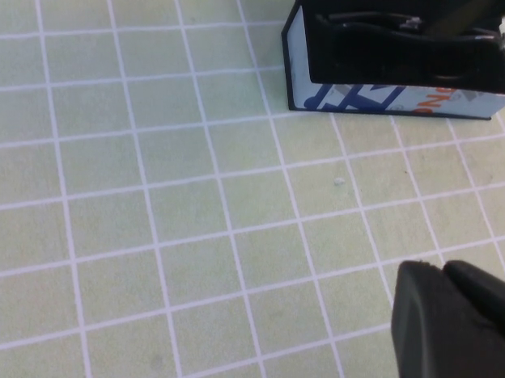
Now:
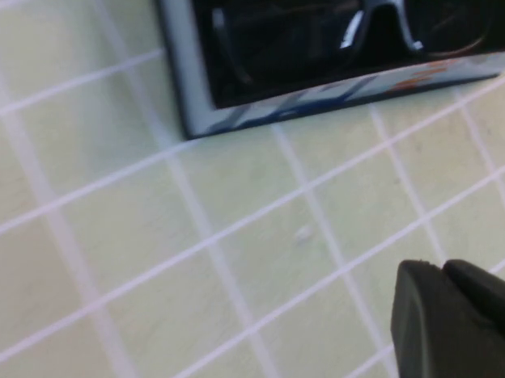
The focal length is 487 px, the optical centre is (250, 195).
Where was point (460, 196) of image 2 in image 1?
[446, 193]
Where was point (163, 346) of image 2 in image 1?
[244, 210]
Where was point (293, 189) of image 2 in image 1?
[339, 156]
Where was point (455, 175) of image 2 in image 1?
[445, 180]
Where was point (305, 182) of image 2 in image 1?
[347, 154]
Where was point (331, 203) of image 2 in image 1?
[361, 170]
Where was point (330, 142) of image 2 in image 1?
[367, 138]
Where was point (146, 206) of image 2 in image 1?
[252, 138]
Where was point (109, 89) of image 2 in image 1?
[246, 77]
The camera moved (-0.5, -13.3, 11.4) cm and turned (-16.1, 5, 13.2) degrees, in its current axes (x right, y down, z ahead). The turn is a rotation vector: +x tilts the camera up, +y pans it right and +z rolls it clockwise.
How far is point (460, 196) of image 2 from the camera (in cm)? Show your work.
Match in image 1: (446, 193)
Lens distortion: small
Corrected for the turn = (446, 193) rotated by (16.1, -5, -13.2) degrees = (386, 14)
Shift in y = 14 − 196 = -182 px
Pixels from centre = 14 − 195 = -181 px
Depth = (focal length × move down − pixels from centre × move ahead) / shift = (487 × (-13.3) − (-181) × 11.4) / (-182) = (-6477.1 − (-2063.4)) / (-182) = -4413.7 / (-182) = 24.3 cm
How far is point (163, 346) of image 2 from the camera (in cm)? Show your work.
Match in image 1: (244, 210)
Lens distortion: small
Corrected for the turn = (244, 210) rotated by (16.1, -5, -13.2) degrees = (188, 78)
Shift in y = 78 − 346 = -268 px
Pixels from centre = 78 − 195 = -117 px
Depth = (focal length × move down − pixels from centre × move ahead) / shift = (487 × (-13.3) − (-117) × 11.4) / (-268) = (-6477.1 − (-1333.8)) / (-268) = -5143.3 / (-268) = 19.2 cm
